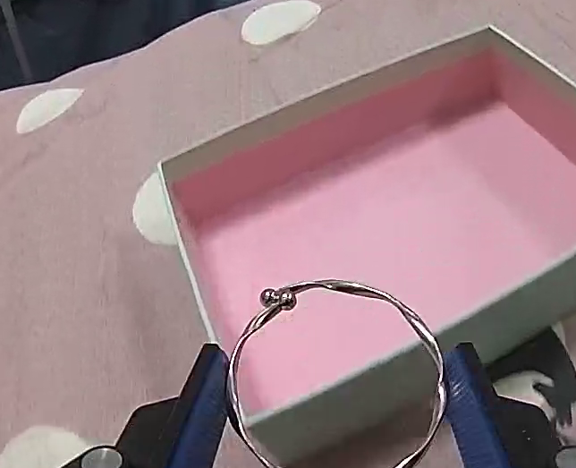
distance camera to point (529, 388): 19.9 centimeters
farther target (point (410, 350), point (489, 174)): Point (489, 174)
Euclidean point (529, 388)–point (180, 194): 19.3 centimeters
